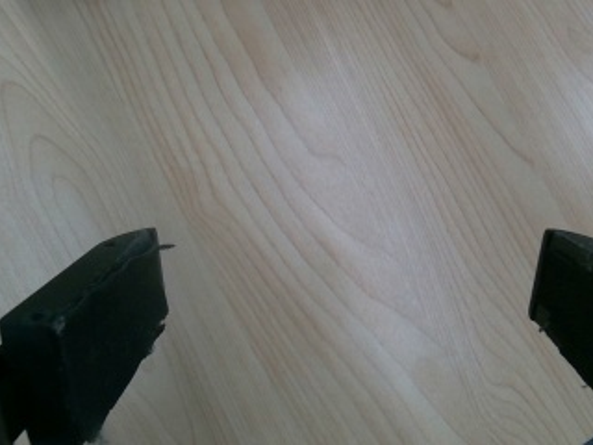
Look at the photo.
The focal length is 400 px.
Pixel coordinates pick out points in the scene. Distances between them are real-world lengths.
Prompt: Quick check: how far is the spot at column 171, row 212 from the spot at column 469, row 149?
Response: 16.0 centimeters

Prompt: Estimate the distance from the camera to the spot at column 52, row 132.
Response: That's 19.9 centimeters.

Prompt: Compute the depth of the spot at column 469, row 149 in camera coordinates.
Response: Looks like 21.5 centimeters.

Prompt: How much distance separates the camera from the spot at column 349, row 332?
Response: The depth is 20.5 centimeters.

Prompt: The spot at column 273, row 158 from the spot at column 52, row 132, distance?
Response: Close to 10.7 centimeters.

